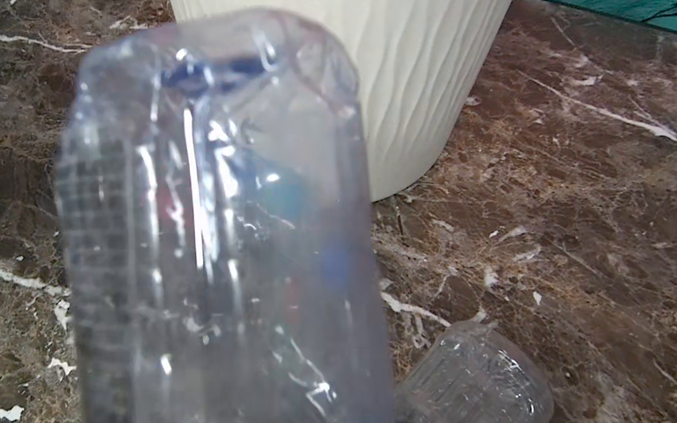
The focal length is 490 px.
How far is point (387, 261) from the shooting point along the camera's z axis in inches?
14.65

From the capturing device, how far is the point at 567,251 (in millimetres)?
389

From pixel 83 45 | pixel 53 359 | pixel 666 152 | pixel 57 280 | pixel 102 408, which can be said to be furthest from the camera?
pixel 83 45

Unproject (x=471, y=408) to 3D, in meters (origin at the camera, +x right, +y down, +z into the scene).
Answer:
(0.062, 0.090, 0.266)

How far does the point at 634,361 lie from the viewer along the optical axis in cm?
35.2

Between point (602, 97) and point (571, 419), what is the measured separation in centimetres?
27.1

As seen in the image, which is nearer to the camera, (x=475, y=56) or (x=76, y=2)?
(x=475, y=56)

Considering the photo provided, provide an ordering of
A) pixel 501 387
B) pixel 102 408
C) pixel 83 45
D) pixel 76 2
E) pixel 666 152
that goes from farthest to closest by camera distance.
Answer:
pixel 76 2 → pixel 83 45 → pixel 666 152 → pixel 501 387 → pixel 102 408

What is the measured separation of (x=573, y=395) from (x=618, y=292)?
0.267ft

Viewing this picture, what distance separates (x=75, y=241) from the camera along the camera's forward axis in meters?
0.072

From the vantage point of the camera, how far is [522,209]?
1.332ft

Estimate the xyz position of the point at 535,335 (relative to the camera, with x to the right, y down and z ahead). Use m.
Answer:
(0.123, 0.074, 0.354)

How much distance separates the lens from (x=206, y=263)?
7.0 centimetres

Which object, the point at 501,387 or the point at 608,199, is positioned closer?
the point at 501,387

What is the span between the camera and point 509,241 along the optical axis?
1.278 feet

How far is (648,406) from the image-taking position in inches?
13.32

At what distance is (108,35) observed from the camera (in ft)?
1.591

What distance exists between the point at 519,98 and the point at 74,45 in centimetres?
44.8

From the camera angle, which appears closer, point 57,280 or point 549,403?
point 549,403

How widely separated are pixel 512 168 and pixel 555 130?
0.192ft

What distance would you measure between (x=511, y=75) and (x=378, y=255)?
0.742ft

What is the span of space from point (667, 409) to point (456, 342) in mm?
142

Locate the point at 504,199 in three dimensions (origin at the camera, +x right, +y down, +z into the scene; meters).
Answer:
(0.124, -0.010, 0.409)
